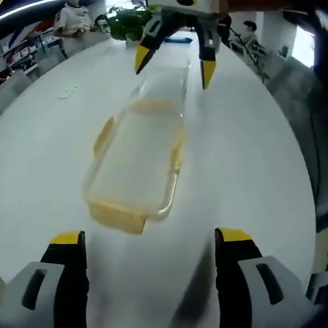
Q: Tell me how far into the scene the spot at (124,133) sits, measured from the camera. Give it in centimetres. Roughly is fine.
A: 21 centimetres.
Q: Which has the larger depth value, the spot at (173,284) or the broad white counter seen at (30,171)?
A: The broad white counter seen at (30,171).
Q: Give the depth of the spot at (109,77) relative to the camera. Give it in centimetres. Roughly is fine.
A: 35 centimetres.
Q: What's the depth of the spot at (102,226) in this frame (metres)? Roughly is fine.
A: 0.14 metres.
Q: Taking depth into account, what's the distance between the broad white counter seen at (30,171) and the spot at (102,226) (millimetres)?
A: 180 millimetres.
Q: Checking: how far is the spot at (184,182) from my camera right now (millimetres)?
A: 173 millimetres.
